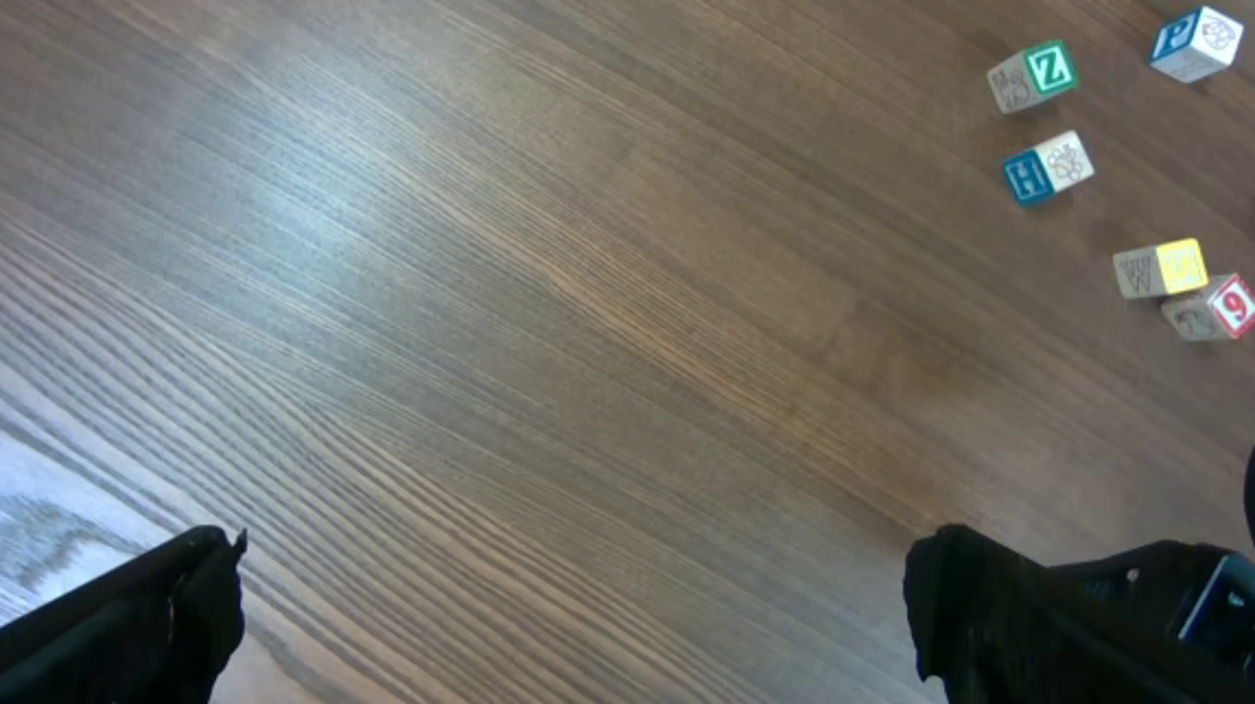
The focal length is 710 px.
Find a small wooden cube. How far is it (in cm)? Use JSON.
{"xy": [1212, 313], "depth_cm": 42.7}
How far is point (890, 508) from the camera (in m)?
0.415
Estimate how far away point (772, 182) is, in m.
0.427
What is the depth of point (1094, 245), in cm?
45.4
